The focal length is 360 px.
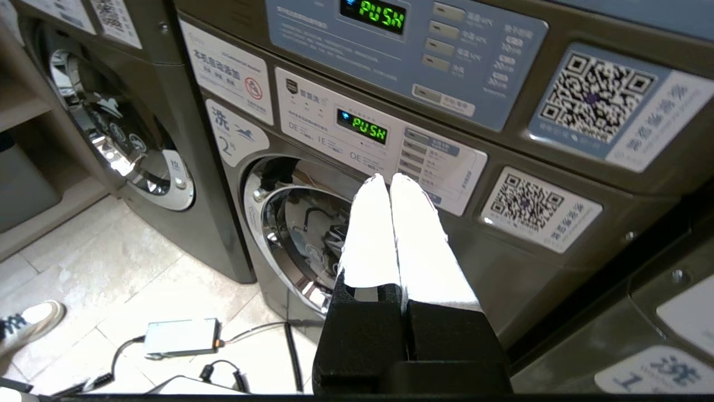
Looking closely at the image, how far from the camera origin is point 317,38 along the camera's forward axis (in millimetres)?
382

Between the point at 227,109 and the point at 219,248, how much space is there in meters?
0.68

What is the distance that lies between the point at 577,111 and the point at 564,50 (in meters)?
0.06

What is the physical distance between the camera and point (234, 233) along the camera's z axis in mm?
1045

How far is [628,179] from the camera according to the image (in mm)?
318

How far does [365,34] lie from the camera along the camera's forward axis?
0.35 m

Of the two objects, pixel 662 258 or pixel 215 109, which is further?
pixel 215 109

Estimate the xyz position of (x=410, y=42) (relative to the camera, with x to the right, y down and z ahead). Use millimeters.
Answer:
(48, -145, 330)

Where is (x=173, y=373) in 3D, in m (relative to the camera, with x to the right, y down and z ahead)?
(-0.565, 0.528, 1.098)

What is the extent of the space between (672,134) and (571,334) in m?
0.33

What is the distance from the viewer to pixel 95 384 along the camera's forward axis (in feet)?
3.47

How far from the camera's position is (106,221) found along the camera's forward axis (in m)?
1.43

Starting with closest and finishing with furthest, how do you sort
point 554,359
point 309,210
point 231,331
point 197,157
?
point 554,359 → point 309,210 → point 197,157 → point 231,331

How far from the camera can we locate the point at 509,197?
0.40 metres

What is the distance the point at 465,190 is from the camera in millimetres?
414

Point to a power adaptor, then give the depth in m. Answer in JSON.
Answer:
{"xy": [181, 336], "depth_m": 1.127}

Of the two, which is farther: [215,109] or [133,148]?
[133,148]

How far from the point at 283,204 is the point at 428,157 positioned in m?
0.37
